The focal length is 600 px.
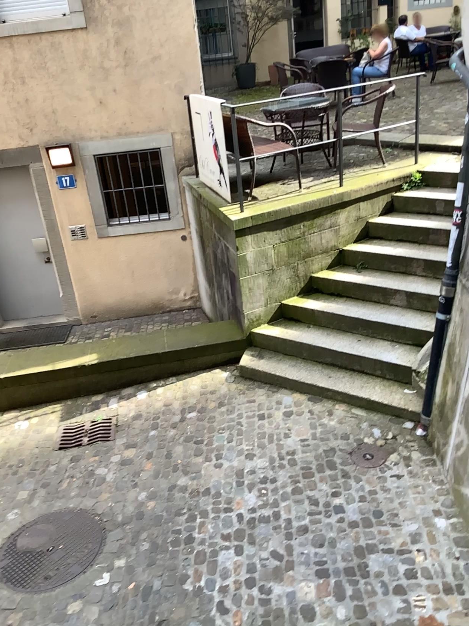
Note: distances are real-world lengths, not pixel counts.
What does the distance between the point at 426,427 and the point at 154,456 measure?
2.11m

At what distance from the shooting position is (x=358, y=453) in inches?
175

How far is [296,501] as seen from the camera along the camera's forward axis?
13.4ft

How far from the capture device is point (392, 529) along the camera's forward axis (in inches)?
147

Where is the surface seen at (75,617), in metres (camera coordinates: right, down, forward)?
(-0.92, 1.76, 3.47)

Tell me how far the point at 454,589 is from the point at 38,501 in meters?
2.91

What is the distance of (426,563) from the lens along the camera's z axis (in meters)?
3.46

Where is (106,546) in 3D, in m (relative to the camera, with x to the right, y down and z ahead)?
(-0.85, 1.54, 3.96)

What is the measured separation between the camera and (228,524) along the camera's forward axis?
3982mm

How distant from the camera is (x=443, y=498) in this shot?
12.7ft

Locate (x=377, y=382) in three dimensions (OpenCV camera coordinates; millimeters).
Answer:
(1192, 578, 4991)

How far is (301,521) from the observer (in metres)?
3.91

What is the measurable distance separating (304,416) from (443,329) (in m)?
1.39

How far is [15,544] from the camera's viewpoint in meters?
4.09

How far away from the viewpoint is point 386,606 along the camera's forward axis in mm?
3245
